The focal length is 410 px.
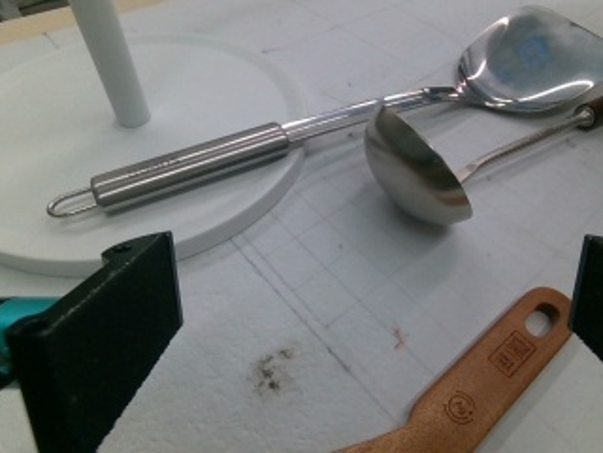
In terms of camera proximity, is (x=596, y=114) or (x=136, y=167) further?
(x=596, y=114)

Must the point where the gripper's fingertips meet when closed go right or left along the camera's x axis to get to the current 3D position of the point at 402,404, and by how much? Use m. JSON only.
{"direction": "right", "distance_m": 0.021}

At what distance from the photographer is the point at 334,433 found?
0.504 ft

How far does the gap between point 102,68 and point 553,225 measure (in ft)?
0.841

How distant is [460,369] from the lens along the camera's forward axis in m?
0.159

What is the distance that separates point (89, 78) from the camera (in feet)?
0.921

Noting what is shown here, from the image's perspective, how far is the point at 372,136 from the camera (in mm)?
189

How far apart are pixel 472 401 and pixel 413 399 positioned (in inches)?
0.88

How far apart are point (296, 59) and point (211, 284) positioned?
8.03 inches

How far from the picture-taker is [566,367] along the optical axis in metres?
0.166

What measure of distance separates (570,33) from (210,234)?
0.971ft

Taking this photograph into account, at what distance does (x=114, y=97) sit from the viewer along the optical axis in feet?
0.771

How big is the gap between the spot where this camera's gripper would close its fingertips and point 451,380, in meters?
0.080

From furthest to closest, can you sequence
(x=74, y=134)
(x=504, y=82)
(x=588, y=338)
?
1. (x=504, y=82)
2. (x=74, y=134)
3. (x=588, y=338)

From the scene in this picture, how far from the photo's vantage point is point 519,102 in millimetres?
274

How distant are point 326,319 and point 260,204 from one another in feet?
0.233

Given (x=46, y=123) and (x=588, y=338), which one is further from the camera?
(x=46, y=123)

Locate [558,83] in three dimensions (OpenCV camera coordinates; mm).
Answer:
(181, -100, 273)

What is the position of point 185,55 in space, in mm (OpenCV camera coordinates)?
(-83, -123, 301)

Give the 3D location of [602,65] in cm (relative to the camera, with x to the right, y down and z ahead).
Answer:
(21.2, -11.4, 27.0)

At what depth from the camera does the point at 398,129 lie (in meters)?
0.175

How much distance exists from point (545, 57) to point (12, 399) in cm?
36.2

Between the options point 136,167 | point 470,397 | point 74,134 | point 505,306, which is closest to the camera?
point 470,397

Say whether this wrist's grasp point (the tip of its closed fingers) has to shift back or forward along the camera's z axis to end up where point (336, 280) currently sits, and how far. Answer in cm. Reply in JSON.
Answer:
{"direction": "forward", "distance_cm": 8.3}

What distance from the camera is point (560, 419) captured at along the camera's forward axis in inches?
6.05

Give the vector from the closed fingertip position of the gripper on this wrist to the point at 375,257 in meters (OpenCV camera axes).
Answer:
(0.019, 0.008, 0.091)
